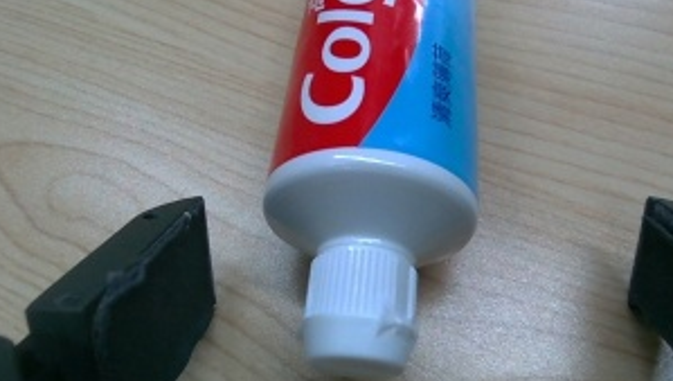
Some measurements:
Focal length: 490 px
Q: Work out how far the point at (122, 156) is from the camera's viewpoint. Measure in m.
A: 0.123 metres.
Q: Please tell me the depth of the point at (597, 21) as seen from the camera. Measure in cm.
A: 13.2 centimetres.
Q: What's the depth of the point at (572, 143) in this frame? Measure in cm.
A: 11.4 centimetres.
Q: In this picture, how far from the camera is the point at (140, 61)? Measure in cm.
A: 13.7 centimetres.
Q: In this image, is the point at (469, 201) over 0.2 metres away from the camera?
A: No.
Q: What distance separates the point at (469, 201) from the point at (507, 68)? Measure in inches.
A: 2.5 inches.
